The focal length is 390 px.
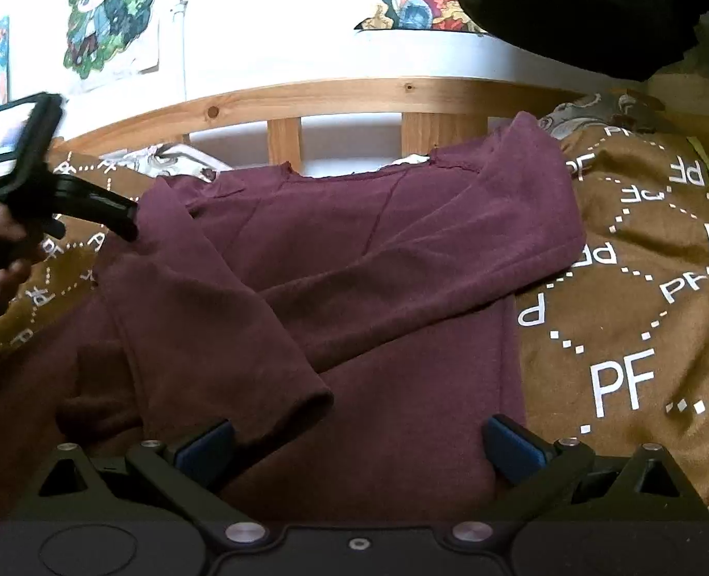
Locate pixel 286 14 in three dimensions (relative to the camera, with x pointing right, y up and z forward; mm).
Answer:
(-109, 444, 504)

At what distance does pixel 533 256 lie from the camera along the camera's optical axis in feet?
0.693

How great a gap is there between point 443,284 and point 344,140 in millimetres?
395

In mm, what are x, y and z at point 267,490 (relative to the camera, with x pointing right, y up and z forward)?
(-32, -73, 125)

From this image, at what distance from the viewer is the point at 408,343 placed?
184mm

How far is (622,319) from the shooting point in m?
0.166

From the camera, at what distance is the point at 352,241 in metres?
0.288

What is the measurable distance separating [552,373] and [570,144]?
0.216m

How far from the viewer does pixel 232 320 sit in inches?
8.45

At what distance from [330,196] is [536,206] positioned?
0.181m

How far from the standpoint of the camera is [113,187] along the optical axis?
1.474ft

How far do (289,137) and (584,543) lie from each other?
1.855ft

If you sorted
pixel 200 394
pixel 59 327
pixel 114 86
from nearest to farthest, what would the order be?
1. pixel 200 394
2. pixel 59 327
3. pixel 114 86

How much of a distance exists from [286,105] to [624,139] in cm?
43.2

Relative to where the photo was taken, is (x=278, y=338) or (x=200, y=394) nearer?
(x=200, y=394)

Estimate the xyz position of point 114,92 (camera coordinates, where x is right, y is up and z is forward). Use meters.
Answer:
(-0.456, 0.388, 0.569)

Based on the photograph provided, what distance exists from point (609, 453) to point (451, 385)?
0.246ft

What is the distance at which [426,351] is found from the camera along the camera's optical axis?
17.9 cm

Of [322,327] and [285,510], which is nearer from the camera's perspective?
[285,510]

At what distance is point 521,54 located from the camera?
0.483m

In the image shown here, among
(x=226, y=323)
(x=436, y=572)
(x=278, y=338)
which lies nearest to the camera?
(x=436, y=572)

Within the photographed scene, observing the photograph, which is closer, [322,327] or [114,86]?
[322,327]

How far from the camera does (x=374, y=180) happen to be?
361 mm
